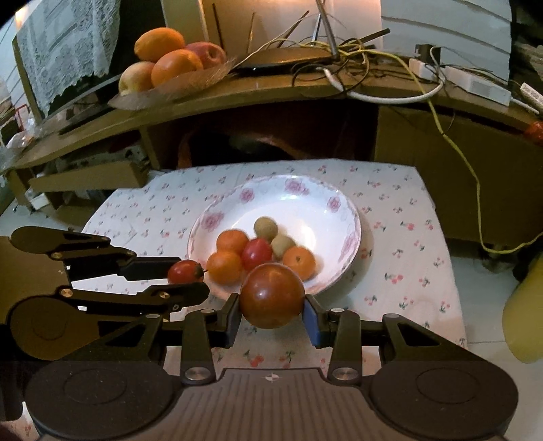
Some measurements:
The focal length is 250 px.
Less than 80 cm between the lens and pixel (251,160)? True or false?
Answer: True.
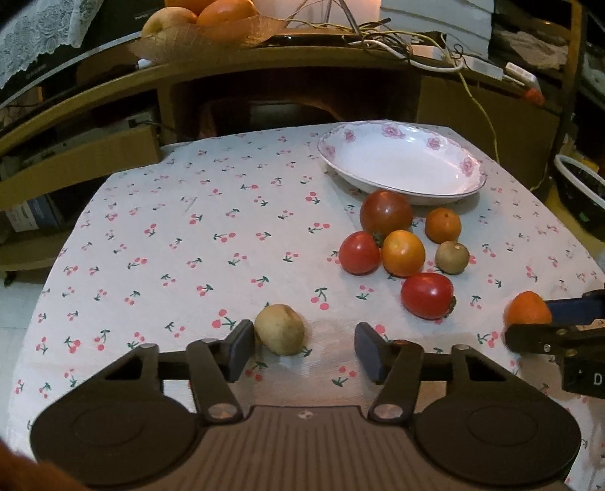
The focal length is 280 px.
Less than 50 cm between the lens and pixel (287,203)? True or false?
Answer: True.
